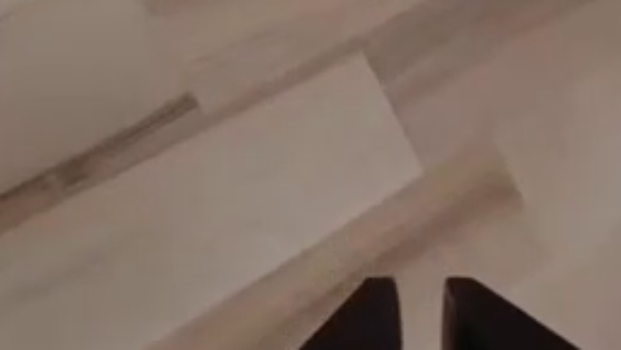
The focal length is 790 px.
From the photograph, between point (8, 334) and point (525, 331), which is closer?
point (525, 331)

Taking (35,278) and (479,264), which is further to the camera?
(479,264)

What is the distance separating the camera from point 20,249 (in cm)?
19.9

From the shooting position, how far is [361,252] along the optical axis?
0.229 metres

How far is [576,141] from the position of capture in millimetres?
255

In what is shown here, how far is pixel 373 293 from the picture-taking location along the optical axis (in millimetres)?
98

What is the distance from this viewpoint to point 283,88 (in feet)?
0.734

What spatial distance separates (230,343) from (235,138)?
0.056 metres

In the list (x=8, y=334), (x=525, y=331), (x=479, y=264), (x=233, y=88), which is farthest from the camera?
(x=479, y=264)

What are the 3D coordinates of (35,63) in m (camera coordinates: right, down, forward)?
(-0.070, -0.028, 0.203)

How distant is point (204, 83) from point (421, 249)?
8.1 cm

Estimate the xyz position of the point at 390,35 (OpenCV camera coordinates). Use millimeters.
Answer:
(24, -42, 235)

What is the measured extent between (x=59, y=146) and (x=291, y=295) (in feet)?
0.243

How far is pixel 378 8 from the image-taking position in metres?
0.234

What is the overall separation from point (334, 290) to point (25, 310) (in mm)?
83

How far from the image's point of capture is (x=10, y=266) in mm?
199

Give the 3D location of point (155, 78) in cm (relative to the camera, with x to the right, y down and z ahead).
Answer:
(-4.1, -2.6, 21.3)

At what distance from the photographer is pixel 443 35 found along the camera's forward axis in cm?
24.1

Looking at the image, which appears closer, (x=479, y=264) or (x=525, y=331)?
(x=525, y=331)

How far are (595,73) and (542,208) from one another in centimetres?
5.1

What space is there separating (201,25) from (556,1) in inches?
4.67

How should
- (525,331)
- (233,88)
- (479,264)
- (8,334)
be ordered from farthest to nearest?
(479,264) > (233,88) > (8,334) > (525,331)

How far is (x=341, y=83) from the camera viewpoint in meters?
0.229
